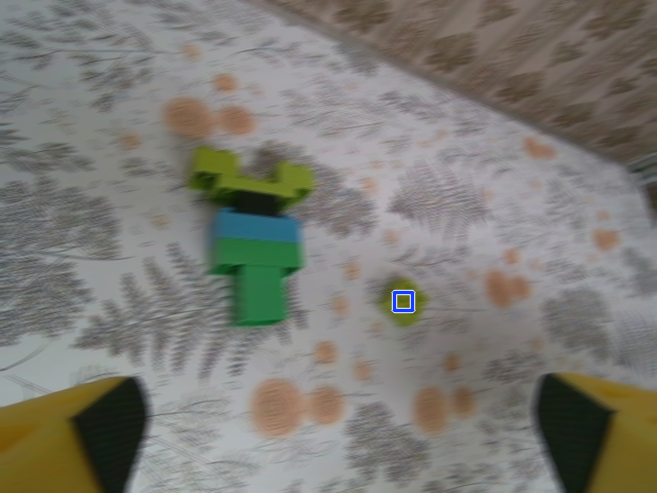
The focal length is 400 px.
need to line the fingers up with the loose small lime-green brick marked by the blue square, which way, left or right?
Right
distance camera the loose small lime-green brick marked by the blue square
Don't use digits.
Thirty-six centimetres
